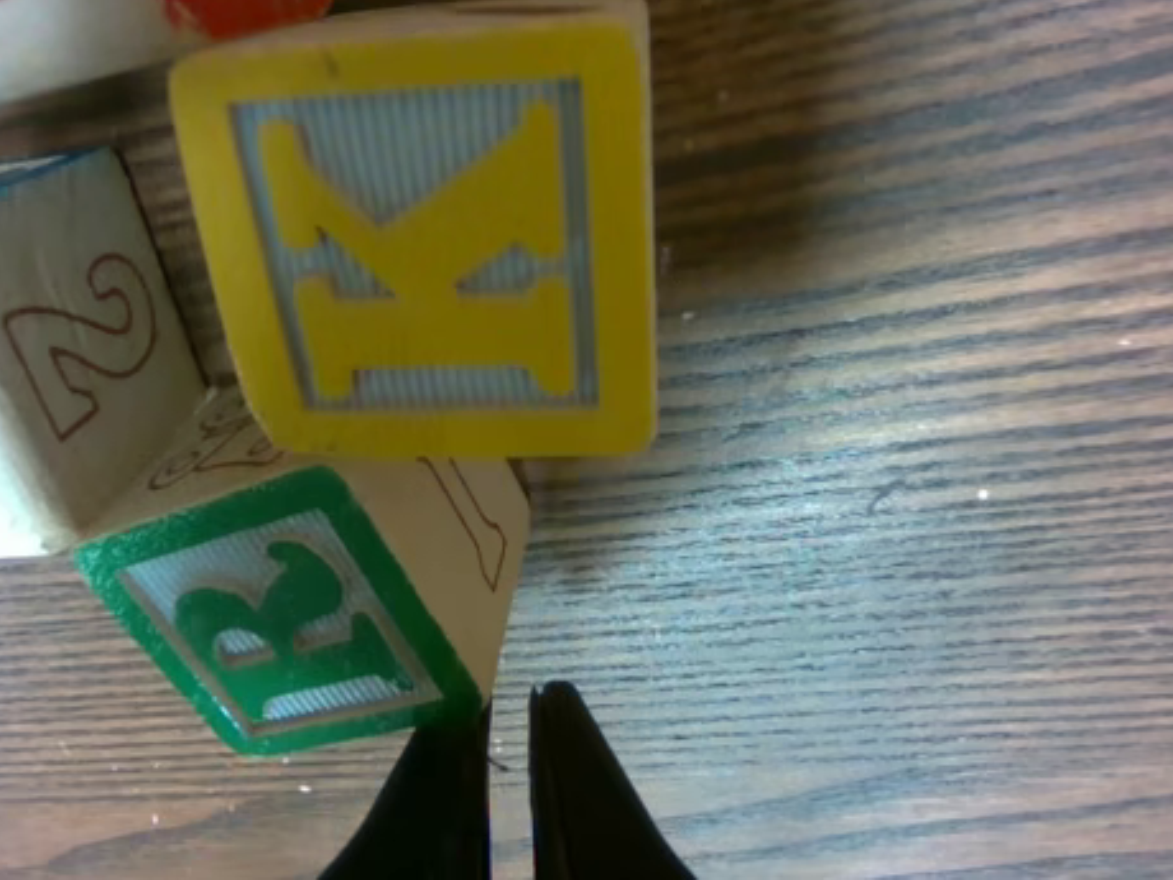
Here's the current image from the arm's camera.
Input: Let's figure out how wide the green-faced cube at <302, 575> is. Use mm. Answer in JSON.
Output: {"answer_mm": 38}
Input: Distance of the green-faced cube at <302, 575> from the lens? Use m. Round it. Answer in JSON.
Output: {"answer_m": 0.07}
